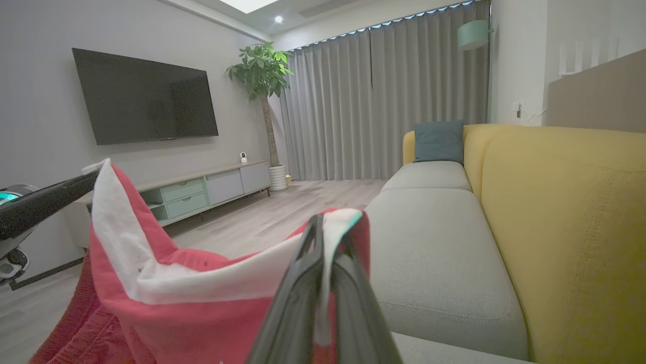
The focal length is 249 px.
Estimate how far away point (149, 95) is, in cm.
224.0
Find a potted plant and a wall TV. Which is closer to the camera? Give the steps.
Potted plant: pixel (262, 76), depth ≈ 325.9 cm
Wall TV: pixel (147, 101), depth ≈ 222.6 cm
Comparison: 222.6 < 325.9
Answer: wall TV
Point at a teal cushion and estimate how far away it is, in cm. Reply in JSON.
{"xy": [439, 141], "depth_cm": 248.5}
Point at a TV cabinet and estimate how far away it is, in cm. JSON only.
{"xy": [212, 189], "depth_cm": 257.6}
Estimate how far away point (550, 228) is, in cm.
46.6
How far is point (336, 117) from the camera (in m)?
3.853
